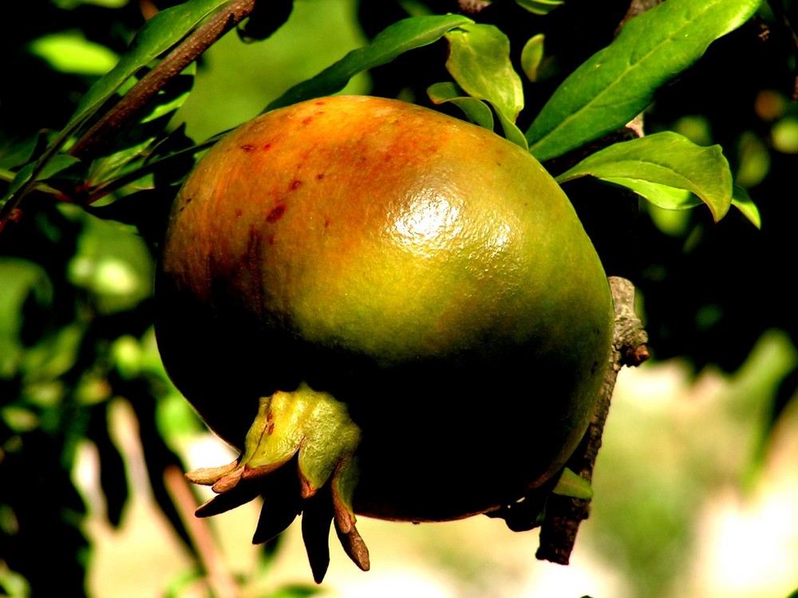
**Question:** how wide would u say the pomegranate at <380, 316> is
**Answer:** To grasp the pomegranate at <380, 316>, the gripper must open about 3.5 inches.

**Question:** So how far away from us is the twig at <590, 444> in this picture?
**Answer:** The camera is separated from the twig at <590, 444> by 12.1 inches.

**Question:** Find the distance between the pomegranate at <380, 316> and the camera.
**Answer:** The camera is separated from the pomegranate at <380, 316> by 10.3 inches.

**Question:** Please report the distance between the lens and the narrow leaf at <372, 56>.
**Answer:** From the viewpoint of this photo, the narrow leaf at <372, 56> is 12.2 inches away.

